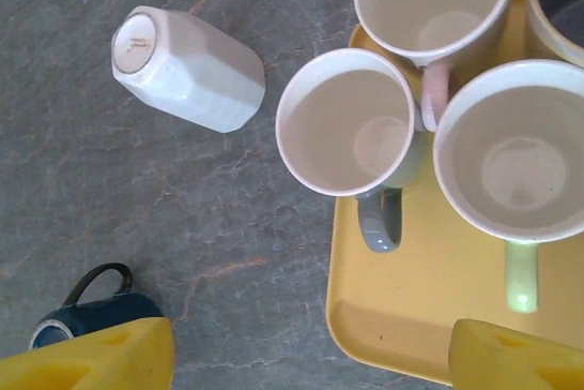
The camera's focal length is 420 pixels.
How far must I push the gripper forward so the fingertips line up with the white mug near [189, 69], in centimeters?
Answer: 23.6 centimeters.
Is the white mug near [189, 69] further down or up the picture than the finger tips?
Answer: Up.
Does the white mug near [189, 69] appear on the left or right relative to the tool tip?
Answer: Left.
